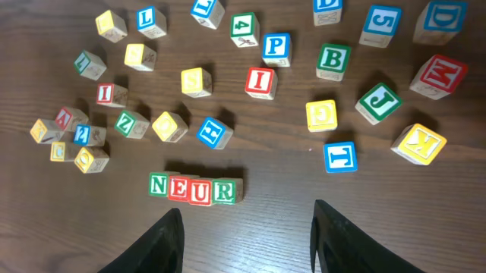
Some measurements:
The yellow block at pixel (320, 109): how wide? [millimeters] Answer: approx. 30 mm
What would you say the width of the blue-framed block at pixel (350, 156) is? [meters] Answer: approx. 0.031 m
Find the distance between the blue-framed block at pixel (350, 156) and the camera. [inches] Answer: approx. 9.9 in
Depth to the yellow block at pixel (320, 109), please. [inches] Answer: approx. 10.4 in
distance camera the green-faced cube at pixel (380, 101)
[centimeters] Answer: approx. 24.8 cm
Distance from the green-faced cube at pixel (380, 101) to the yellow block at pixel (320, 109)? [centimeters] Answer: approx. 5.9 cm
